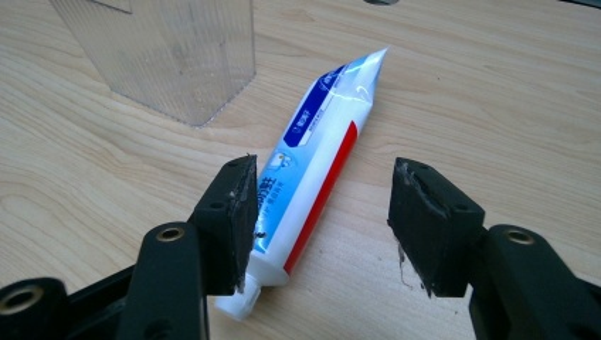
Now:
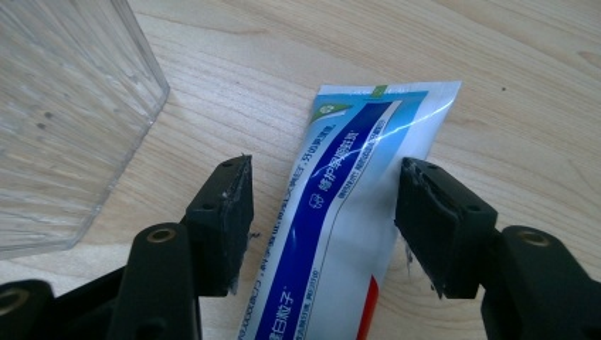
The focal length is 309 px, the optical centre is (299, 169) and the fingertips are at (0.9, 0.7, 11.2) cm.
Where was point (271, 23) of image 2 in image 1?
[308, 52]
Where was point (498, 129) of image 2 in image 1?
[437, 94]
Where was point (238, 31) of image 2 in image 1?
[291, 55]
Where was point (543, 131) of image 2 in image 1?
[465, 96]
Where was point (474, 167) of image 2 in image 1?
[421, 109]
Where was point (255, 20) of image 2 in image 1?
[300, 51]
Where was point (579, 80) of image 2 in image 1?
[485, 76]
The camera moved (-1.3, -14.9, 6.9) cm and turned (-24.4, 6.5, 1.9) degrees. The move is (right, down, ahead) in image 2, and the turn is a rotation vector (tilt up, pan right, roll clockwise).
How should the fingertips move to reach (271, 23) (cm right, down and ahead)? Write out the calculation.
Match in image 1: (308, 52)
Lens distortion: small
Without the rotation = (308, 52) rotated by (24.4, -6.5, -1.9) degrees = (262, -142)
Parallax in y = -142 - 23 = -165 px
Pixels from centre = -142 - 169 = -311 px
Depth = (focal length × move down - pixels from centre × move ahead) / parallax = (309 × (-14.9) - (-311) × 6.9) / (-165) = (-4604.1 - (-2145.9)) / (-165) = -2458.2 / (-165) = 14.9 cm
Right of the camera = (x - centre x) × depth / focal length = (271 - 299) × 14.9 / 309 = -1.4 cm
Down from the camera = (y - centre y) × depth / focal length = (23 - 169) × 14.9 / 309 = -7.0 cm
Offset = (right, down, depth) - fingertips = (-1.4, -7.0, 14.9) - (0.9, 0.7, 11.2) = (-2.3, -7.7, 3.7) cm
Between the fingers? no
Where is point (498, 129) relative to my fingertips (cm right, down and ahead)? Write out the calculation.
Match in image 1: (437, 94)
Lens distortion: small
Without the rotation = (437, 94) rotated by (24.4, -6.5, -1.9) degrees = (417, -70)
Parallax in y = -70 - 129 = -199 px
Pixels from centre = -70 - 169 = -239 px
Depth = (focal length × move down - pixels from centre × move ahead) / parallax = (309 × (-14.9) - (-239) × 6.9) / (-199) = (-4604.1 - (-1649.1)) / (-199) = -2955 / (-199) = 14.8 cm
Right of the camera = (x - centre x) × depth / focal length = (498 - 299) × 14.8 / 309 = 9.5 cm
Down from the camera = (y - centre y) × depth / focal length = (129 - 169) × 14.8 / 309 = -1.9 cm
Offset = (right, down, depth) - fingertips = (9.5, -1.9, 14.8) - (0.9, 0.7, 11.2) = (8.6, -2.6, 3.6) cm
Between the fingers? no
